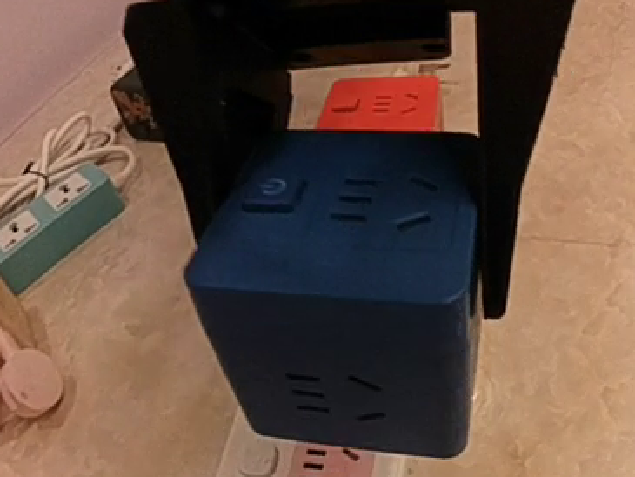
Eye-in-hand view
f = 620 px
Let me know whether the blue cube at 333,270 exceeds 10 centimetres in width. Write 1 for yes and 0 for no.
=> 0
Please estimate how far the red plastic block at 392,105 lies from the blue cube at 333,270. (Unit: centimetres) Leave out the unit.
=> 20.1
